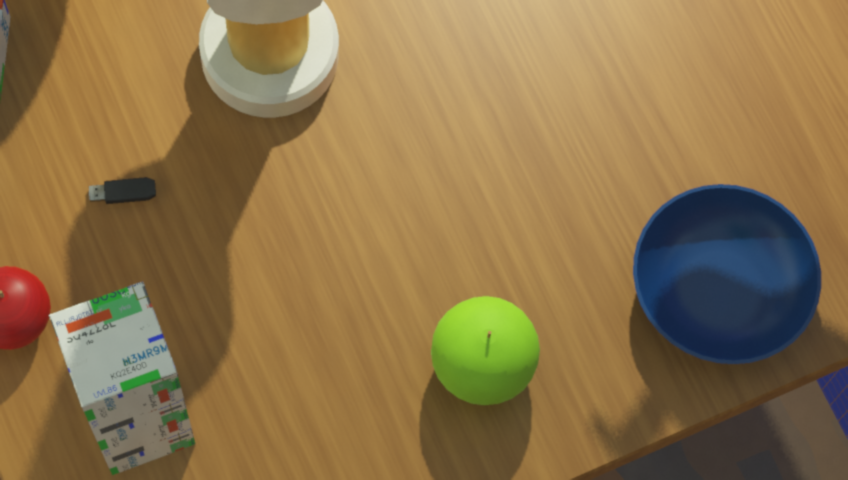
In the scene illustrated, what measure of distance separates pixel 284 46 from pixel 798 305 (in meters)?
0.438

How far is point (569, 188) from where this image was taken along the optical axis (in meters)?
1.635

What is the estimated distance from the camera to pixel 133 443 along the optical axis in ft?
4.876

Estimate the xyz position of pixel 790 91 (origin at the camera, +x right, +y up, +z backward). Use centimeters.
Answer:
(29.4, 11.9, -167.0)

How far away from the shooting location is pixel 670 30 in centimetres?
168.4

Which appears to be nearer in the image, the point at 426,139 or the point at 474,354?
the point at 474,354

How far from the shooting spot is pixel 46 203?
161.3 cm

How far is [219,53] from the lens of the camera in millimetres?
1623

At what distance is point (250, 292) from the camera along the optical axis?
159.6cm

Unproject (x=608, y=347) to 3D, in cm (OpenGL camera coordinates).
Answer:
(14.1, -8.2, -159.3)

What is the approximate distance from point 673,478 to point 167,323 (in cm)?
93.5

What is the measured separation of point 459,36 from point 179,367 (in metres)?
0.351

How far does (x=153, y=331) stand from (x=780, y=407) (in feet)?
3.883

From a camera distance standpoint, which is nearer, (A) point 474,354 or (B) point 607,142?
(A) point 474,354

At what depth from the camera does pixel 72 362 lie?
53.83 inches

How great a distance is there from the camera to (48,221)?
1608 millimetres
